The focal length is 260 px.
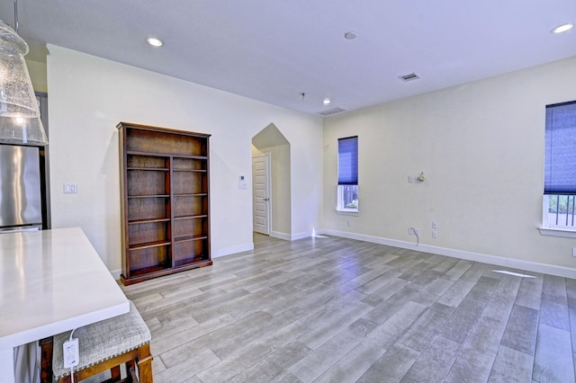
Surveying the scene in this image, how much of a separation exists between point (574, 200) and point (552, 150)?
72 cm

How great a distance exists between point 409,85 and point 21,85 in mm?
4665

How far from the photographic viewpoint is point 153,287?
128 inches

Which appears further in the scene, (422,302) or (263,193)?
(263,193)

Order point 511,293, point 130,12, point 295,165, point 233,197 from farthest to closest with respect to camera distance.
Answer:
point 295,165 → point 233,197 → point 511,293 → point 130,12

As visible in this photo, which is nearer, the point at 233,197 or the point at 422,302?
the point at 422,302

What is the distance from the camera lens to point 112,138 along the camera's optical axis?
11.5ft

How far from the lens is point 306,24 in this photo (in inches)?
105

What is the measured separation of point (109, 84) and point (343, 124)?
14.5 ft

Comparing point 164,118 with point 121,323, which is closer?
point 121,323

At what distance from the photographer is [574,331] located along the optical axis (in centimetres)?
225

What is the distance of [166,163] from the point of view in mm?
3846

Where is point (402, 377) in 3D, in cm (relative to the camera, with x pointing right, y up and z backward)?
(77, -124, -175)

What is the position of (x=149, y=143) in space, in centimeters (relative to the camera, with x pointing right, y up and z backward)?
(-197, 69, -373)

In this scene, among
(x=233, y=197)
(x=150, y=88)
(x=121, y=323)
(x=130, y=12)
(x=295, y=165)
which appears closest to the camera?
(x=121, y=323)

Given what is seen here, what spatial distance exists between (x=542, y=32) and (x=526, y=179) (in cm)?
190

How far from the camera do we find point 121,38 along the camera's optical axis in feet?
9.55

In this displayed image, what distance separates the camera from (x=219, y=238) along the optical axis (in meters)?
4.56

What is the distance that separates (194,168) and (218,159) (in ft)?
1.50

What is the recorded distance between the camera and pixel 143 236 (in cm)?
371

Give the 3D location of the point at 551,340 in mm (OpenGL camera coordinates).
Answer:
(2147, -1215, -2137)

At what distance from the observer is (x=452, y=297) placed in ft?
9.58

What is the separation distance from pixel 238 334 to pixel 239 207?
9.21ft
